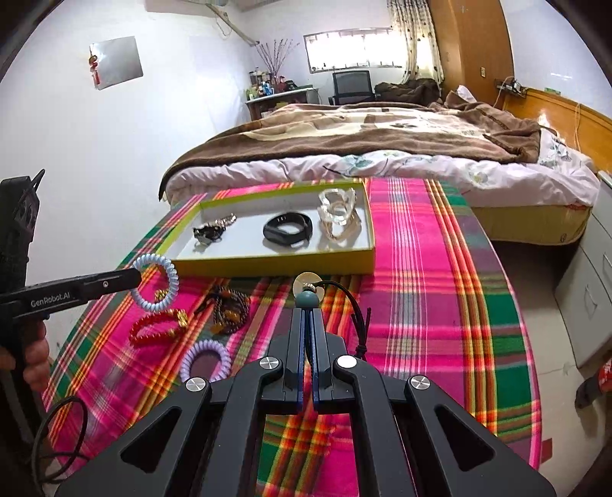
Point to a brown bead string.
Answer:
(230, 310)

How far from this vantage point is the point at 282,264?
23.4 cm

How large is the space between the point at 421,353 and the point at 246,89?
2965mm

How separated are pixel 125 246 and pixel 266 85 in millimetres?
2295

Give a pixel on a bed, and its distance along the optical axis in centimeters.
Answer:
(383, 134), 82.0 centimeters

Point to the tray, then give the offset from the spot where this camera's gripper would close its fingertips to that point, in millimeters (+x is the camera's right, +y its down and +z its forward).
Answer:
(275, 264), offset (-30, -29, 106)

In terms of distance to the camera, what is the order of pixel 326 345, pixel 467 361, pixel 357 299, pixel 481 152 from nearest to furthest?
pixel 326 345 → pixel 467 361 → pixel 357 299 → pixel 481 152

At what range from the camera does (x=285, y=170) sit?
0.696 m

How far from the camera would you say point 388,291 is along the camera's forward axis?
0.695 ft

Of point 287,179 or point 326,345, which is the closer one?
point 326,345

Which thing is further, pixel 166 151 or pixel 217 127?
pixel 217 127

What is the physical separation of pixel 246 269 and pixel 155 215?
5.024 ft

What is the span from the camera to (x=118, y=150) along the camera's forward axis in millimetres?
1011

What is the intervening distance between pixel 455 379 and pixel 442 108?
1.995 meters

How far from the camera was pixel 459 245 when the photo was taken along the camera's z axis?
9.25 inches

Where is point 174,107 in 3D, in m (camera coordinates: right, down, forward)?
(-1.012, -1.165, 1.360)

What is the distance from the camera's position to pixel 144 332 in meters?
0.218

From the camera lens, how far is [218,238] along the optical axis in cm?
33.1

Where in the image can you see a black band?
[287, 229]

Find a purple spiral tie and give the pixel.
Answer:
(207, 361)

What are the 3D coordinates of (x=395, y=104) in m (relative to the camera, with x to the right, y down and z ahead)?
(0.745, -1.245, 1.529)

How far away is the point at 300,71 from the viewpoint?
2.189 metres

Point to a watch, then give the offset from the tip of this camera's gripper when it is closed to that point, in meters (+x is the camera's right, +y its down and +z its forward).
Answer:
[209, 231], offset (-0.140, -0.072, 0.193)
